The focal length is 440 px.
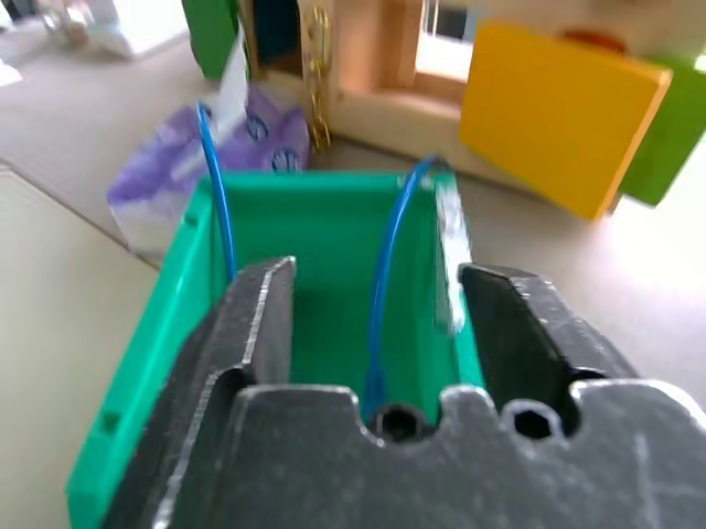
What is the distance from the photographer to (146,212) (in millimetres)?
259

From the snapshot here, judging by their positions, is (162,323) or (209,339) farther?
(162,323)

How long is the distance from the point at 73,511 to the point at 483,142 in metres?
0.270

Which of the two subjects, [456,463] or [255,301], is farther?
[255,301]

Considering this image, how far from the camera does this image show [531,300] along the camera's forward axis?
7.4 cm

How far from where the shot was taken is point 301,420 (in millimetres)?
56

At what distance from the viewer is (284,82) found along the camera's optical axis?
0.345 metres

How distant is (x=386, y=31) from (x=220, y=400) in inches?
13.57

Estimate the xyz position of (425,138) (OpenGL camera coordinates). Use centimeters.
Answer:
(5.8, 9.3, -32.0)

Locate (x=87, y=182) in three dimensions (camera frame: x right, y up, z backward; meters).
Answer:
(-0.219, 0.070, -0.368)

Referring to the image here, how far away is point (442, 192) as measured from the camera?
205 millimetres

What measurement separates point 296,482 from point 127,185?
10.24 inches

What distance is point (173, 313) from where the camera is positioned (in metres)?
0.160

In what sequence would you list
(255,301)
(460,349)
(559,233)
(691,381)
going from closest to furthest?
1. (255,301)
2. (460,349)
3. (691,381)
4. (559,233)

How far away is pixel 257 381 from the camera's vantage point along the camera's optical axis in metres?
0.063

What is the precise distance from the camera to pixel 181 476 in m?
0.055

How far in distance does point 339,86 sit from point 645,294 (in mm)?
253
